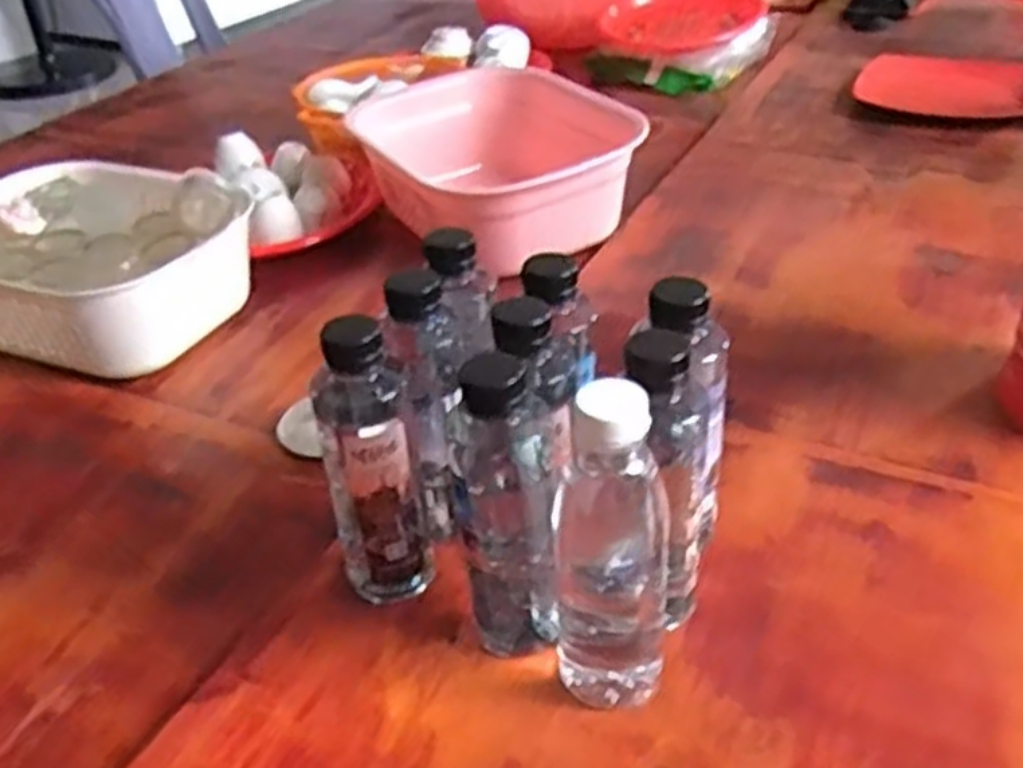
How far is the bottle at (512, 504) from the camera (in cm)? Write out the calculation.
Edge pixels: (494, 351), (523, 654)
Actual size ≈ 15.8 cm
Size in pixels = sqrt((523 - 494)^2 + (654 - 351)^2) = 304 px
Focal length ≈ 1000 px
Distance from the camera = focal length * actual size / size in pixels = 1000 * 15.8 / 304 = 52.0 cm
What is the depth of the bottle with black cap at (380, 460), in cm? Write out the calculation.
Edge pixels: (345, 314), (402, 600)
Actual size ≈ 16.4 cm
Size in pixels = sqrt((402 - 345)^2 + (600 - 314)^2) = 292 px
Distance from the camera = focal length * actual size / size in pixels = 1000 * 16.4 / 292 = 56.2 cm
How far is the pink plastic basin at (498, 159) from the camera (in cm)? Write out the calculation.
Edge pixels: (345, 124), (651, 126)
Actual size ≈ 31.2 cm
Size in pixels = sqrt((651 - 345)^2 + (126 - 124)^2) = 306 px
Distance from the camera = focal length * actual size / size in pixels = 1000 * 31.2 / 306 = 102.0 cm
